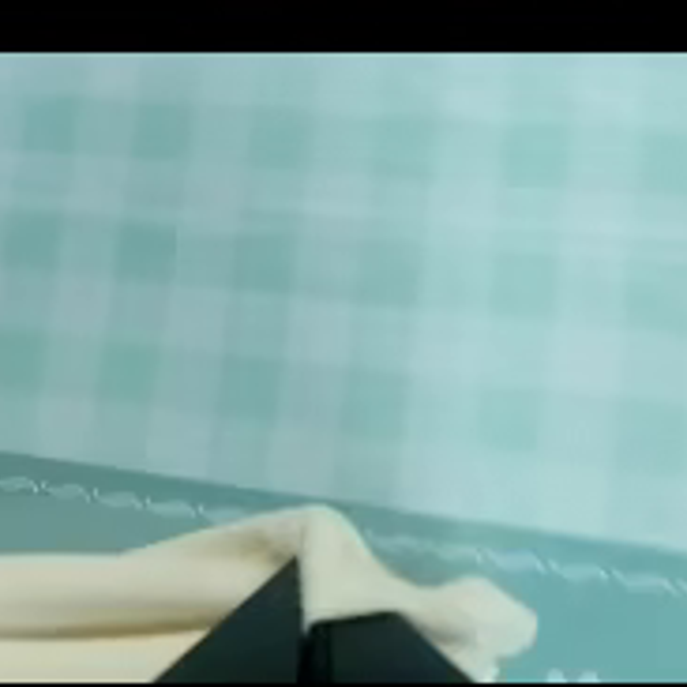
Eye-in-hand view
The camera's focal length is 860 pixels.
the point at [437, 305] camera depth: 529 mm.
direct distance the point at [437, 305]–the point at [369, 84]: 150 mm.
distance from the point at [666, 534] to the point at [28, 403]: 396 mm.
